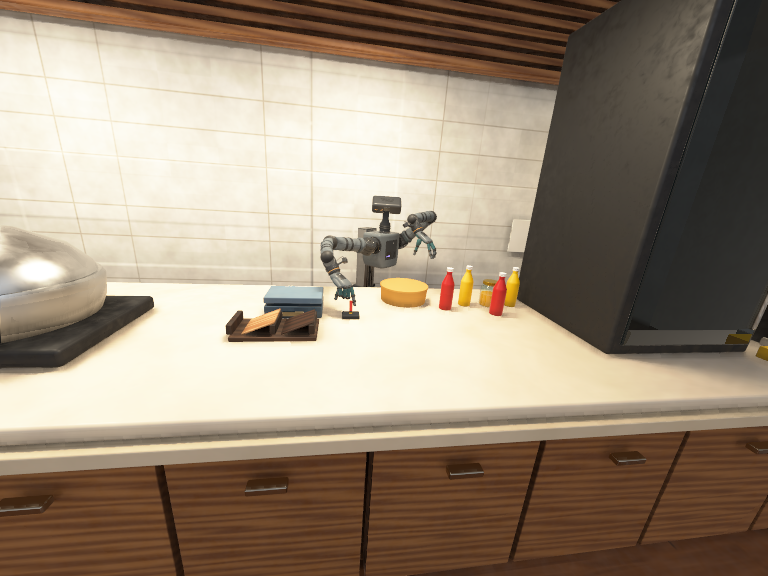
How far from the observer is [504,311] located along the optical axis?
5.353 ft

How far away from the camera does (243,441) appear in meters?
0.754

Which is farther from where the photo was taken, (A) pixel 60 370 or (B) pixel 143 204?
(B) pixel 143 204

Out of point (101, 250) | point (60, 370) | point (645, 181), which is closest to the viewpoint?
point (60, 370)

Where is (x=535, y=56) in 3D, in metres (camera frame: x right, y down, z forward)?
(0.968, -1.479, 1.951)

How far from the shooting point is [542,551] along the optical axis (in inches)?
50.74

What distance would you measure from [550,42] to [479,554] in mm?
2847

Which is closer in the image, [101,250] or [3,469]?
[3,469]

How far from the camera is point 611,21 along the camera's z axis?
122.4 cm

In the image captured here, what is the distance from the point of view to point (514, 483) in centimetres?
113.7

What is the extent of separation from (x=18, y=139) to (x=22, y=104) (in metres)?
0.204

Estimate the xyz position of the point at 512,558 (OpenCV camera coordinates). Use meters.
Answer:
(0.541, 1.138, 1.285)

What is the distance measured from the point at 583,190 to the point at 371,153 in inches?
53.07

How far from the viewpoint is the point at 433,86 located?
81.22 inches

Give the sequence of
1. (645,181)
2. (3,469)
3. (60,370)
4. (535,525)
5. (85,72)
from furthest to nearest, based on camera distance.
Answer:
(85,72), (535,525), (645,181), (60,370), (3,469)

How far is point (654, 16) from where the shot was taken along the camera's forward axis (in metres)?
1.057

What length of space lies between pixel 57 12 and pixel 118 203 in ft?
3.214

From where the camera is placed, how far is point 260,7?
1.684 meters

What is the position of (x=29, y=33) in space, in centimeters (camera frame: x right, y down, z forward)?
(-196.9, -141.4, 169.6)

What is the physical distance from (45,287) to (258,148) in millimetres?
1432

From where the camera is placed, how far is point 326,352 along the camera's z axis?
110.2 centimetres

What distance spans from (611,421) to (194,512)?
1319 mm

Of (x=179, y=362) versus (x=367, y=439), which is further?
(x=179, y=362)
